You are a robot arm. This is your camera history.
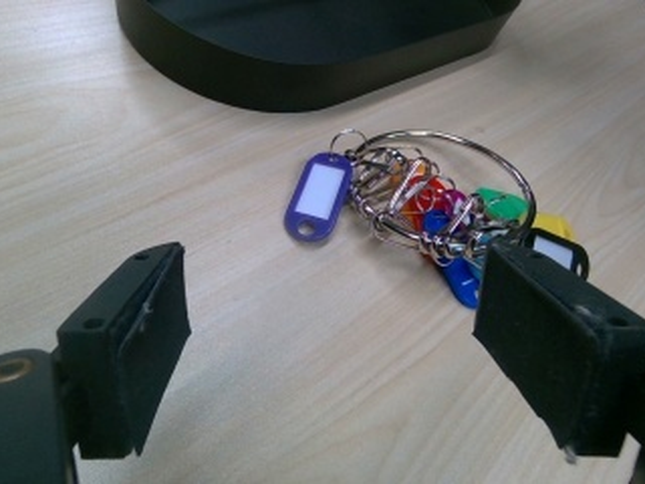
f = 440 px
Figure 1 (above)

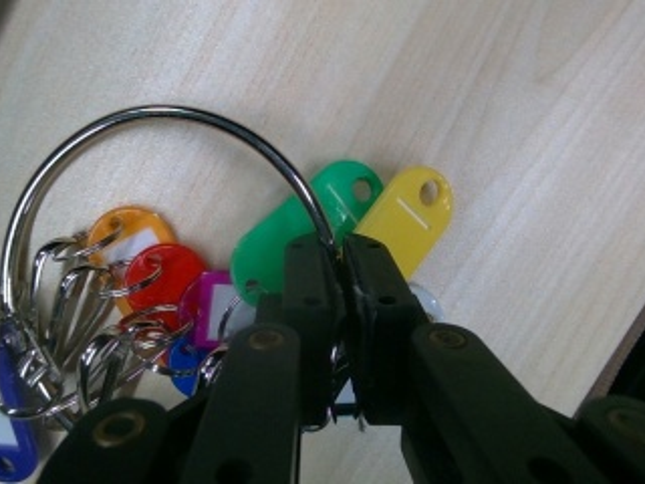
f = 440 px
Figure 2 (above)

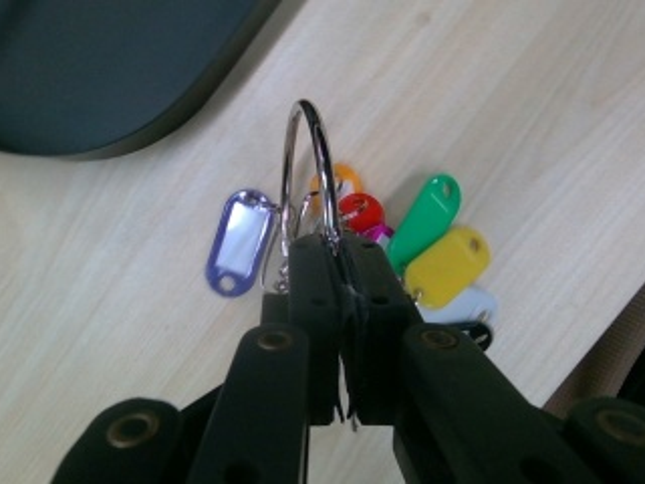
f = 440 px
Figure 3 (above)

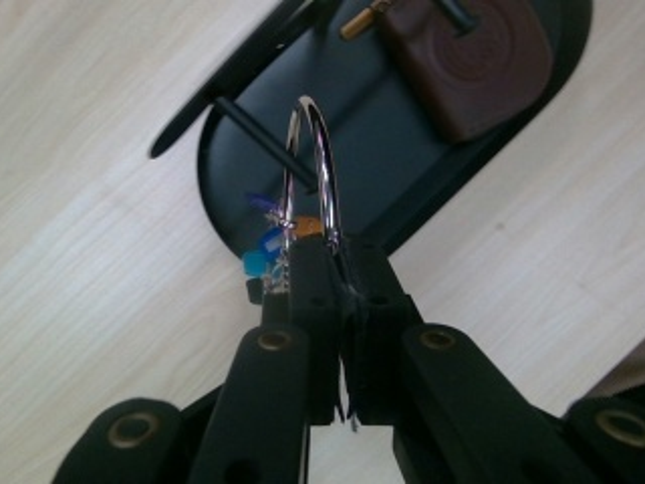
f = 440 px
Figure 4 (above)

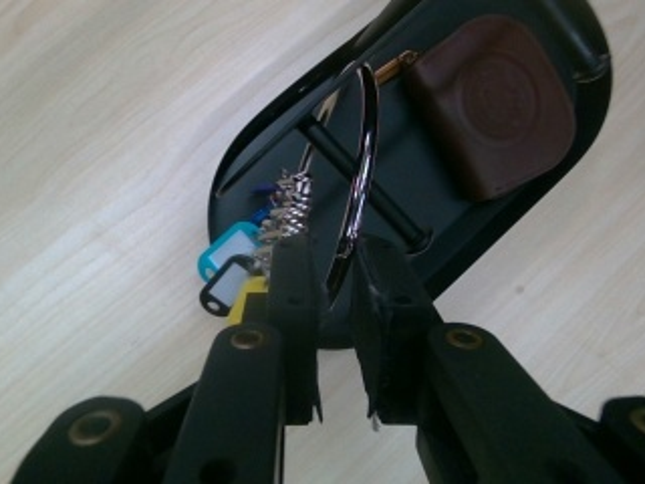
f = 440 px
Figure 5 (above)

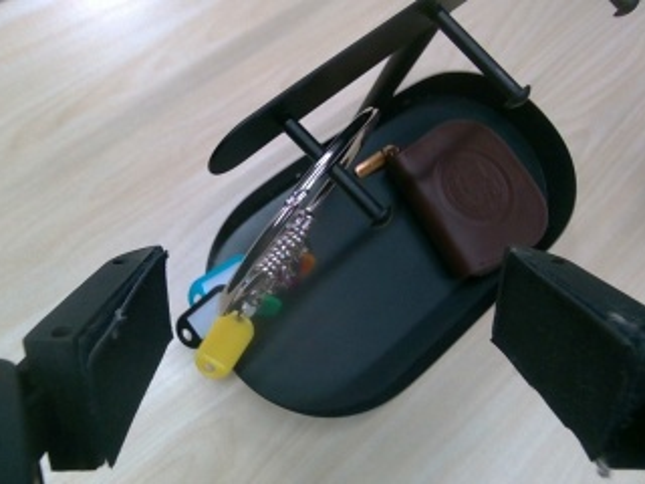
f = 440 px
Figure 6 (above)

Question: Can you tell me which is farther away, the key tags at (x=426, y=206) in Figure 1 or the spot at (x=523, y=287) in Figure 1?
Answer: the key tags at (x=426, y=206) in Figure 1

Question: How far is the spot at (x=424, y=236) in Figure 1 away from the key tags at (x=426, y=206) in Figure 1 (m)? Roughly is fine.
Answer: around 0.03 m

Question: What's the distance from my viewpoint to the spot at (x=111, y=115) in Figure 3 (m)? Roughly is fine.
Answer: around 0.18 m

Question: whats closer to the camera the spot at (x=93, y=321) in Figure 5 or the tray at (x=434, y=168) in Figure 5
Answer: the spot at (x=93, y=321) in Figure 5

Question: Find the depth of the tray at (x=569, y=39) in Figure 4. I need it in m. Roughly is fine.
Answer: around 0.31 m

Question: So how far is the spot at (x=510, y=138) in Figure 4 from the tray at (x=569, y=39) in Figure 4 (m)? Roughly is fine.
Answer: around 0.07 m

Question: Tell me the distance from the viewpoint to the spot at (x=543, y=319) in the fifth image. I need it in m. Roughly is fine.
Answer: around 0.32 m

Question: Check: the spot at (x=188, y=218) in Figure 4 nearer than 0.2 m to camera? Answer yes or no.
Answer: no

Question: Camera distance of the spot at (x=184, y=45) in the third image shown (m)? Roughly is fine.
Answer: around 0.18 m

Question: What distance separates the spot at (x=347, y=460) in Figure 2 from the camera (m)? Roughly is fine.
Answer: around 0.14 m

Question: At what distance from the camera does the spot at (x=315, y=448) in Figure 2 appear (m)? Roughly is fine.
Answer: around 0.13 m

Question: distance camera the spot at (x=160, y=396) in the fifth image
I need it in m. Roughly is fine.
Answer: around 0.26 m

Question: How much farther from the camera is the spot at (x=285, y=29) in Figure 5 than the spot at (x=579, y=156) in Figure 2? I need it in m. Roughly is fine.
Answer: 0.14 m

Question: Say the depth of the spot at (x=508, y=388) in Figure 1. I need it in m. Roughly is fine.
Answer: around 0.18 m

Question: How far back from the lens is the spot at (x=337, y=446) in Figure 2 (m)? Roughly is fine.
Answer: around 0.13 m

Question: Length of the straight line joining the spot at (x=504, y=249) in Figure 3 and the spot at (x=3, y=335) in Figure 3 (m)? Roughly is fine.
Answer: around 0.23 m

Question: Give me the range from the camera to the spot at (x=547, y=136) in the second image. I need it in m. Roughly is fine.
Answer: around 0.13 m

